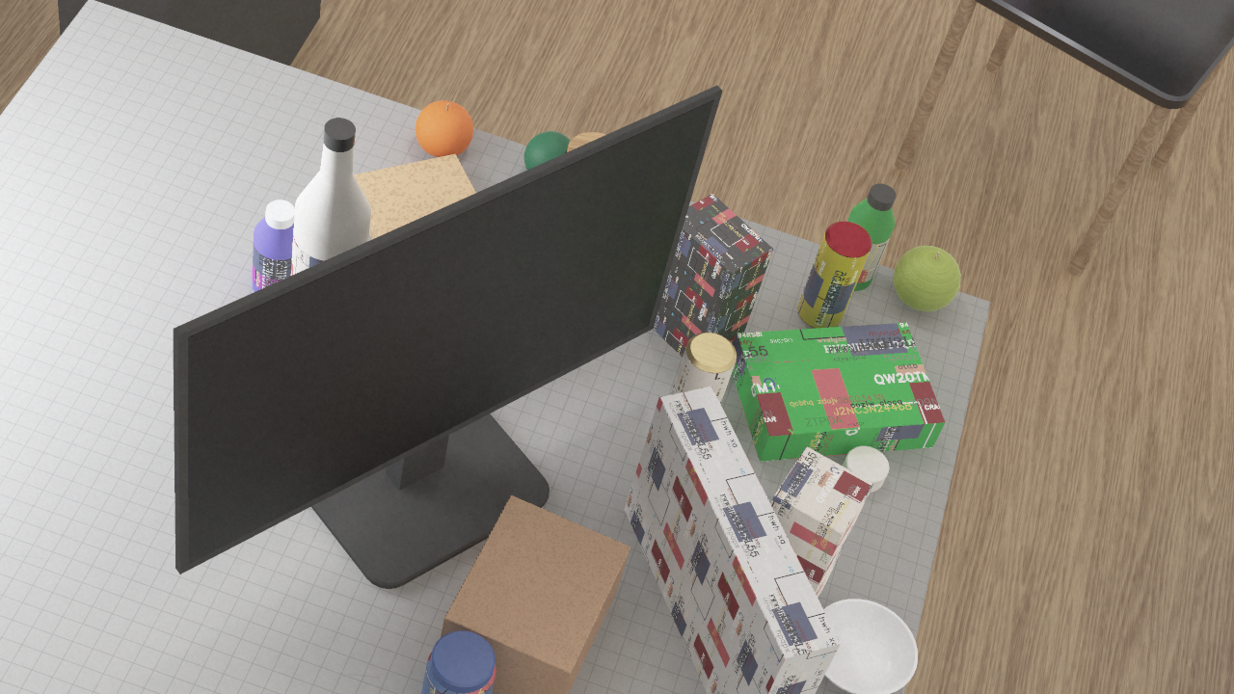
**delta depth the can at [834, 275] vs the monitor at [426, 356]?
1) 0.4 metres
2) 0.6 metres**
1)

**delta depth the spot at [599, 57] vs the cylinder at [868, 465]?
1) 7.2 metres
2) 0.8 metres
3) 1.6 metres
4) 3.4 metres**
3)

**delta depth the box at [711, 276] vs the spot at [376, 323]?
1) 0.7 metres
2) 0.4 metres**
2)

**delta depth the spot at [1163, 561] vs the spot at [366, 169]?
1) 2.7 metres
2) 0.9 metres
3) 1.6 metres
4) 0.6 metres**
2)

